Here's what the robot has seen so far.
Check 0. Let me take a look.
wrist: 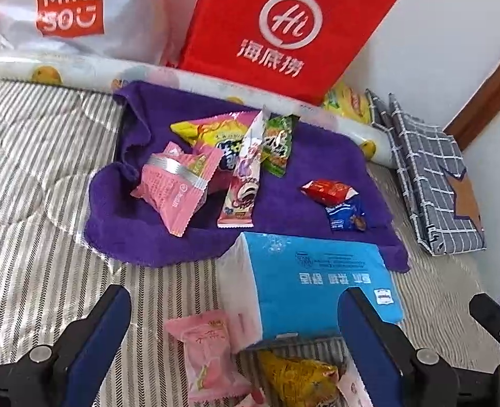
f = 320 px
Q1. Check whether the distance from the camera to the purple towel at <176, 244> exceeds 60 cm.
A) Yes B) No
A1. B)

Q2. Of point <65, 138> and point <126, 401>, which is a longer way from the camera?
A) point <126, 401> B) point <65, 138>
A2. B)

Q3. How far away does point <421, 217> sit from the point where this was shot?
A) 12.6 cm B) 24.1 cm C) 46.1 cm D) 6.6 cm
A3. C)

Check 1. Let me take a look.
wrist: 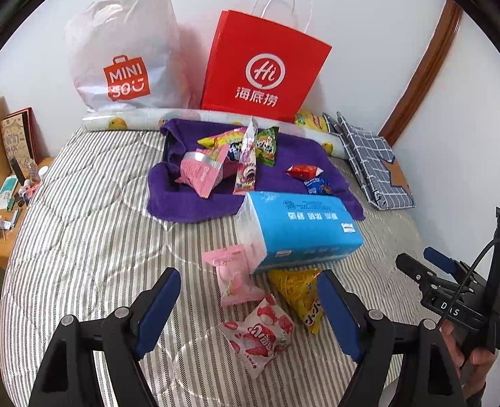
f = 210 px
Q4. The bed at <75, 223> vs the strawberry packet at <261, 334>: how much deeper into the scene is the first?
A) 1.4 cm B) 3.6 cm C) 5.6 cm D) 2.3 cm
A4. B)

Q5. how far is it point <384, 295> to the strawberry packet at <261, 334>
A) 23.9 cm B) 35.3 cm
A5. A)

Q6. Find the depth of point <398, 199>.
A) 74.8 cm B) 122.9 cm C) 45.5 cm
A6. C)

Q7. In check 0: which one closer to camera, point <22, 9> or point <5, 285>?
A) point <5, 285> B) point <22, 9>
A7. A)

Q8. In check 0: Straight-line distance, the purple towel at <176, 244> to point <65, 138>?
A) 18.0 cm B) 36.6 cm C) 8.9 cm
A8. A)

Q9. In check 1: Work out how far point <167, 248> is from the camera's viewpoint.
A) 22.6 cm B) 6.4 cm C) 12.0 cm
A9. A)

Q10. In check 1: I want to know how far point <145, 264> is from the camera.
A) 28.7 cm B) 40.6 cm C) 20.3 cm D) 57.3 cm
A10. C)

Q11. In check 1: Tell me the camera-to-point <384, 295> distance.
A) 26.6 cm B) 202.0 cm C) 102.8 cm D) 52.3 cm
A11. A)

